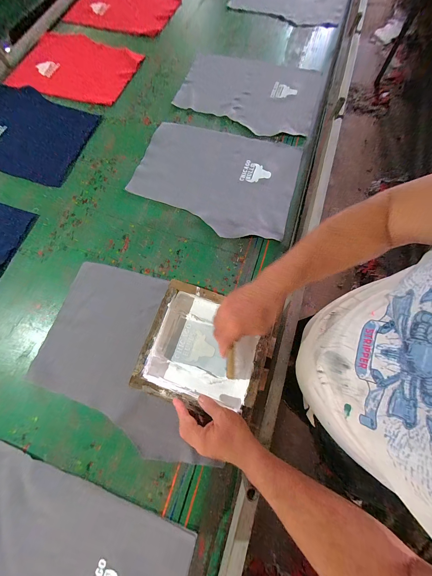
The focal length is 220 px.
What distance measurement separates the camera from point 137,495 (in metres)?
0.425

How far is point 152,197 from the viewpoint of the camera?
632mm

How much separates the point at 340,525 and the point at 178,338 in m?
0.395

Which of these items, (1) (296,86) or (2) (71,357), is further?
(1) (296,86)

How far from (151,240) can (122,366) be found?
12.95 inches

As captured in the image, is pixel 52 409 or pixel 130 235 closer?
pixel 52 409

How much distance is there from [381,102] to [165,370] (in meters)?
2.762

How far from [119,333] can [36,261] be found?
1.025 ft

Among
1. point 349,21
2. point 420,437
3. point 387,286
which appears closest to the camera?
point 420,437

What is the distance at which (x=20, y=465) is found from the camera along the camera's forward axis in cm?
44.5

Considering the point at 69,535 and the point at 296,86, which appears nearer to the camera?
the point at 69,535

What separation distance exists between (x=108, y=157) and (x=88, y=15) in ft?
3.040

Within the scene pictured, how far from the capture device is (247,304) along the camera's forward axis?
367 mm

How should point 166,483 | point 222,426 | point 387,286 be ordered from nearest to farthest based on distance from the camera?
point 387,286 → point 222,426 → point 166,483

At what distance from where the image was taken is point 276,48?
81.4 cm

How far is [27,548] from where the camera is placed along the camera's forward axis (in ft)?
1.342

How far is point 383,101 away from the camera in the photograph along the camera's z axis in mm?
1883

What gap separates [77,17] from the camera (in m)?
1.003

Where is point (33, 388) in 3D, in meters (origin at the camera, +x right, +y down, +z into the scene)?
(-0.412, 0.227, 0.492)

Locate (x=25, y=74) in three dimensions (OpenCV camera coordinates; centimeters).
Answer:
(-76.6, -86.1, 87.7)

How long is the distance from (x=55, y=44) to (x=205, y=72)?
27.83 inches

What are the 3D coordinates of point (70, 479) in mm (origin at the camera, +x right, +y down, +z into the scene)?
(-292, 386, 439)

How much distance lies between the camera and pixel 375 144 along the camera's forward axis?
1817mm
